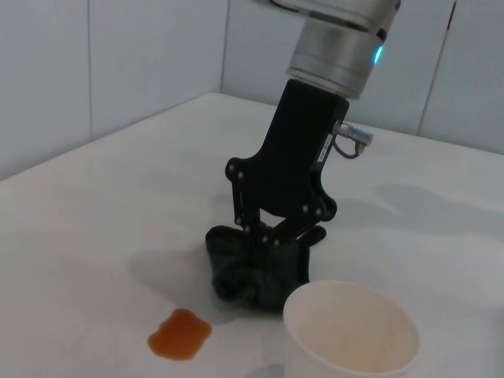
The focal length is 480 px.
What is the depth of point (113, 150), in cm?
63.5
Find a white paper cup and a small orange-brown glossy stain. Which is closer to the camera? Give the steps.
White paper cup: pixel (349, 332), depth ~ 29.0 cm
Small orange-brown glossy stain: pixel (181, 335), depth ~ 34.6 cm
Depths: 29.0 < 34.6
Closer: white paper cup
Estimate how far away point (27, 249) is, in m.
0.42
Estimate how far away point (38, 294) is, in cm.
36.7
